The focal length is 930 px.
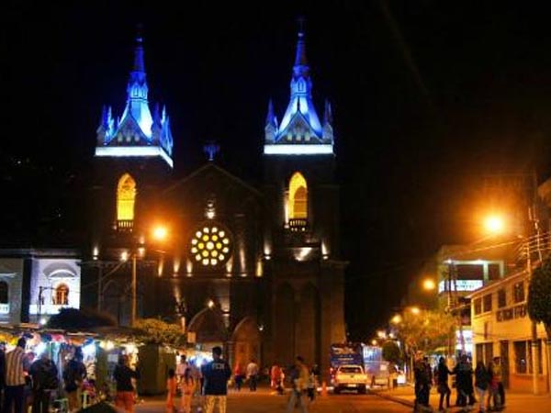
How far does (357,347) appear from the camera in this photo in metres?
55.6

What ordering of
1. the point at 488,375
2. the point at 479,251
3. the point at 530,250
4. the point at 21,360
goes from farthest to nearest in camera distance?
1. the point at 479,251
2. the point at 530,250
3. the point at 488,375
4. the point at 21,360

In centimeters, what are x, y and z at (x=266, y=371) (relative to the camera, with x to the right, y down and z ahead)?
(-61, 1150, 6475)

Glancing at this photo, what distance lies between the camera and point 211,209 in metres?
68.2

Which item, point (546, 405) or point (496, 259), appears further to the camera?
point (496, 259)

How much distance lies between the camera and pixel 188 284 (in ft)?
220

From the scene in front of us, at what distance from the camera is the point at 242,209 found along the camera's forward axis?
68.2 meters

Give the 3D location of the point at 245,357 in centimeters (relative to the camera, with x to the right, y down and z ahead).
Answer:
(-209, 1057, 6493)

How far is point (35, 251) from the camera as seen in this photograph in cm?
6530

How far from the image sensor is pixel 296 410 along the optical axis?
32.3 meters

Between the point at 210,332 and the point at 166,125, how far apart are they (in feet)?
56.4

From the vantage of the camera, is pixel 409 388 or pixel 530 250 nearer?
pixel 530 250

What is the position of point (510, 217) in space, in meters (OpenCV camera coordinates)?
(13.25, 0.65, 52.47)

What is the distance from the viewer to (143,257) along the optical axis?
66021mm

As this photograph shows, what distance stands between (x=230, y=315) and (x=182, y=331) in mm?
10237

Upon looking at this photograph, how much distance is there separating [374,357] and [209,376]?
4441cm

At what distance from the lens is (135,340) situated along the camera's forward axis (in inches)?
1404

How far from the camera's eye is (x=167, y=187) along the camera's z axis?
68.5m

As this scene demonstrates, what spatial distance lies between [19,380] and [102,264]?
1782 inches

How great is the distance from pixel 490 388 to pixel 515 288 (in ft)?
53.5

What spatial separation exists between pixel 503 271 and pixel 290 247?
15.0m

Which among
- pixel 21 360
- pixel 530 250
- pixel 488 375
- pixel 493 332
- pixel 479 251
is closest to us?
pixel 21 360

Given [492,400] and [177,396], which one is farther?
[177,396]
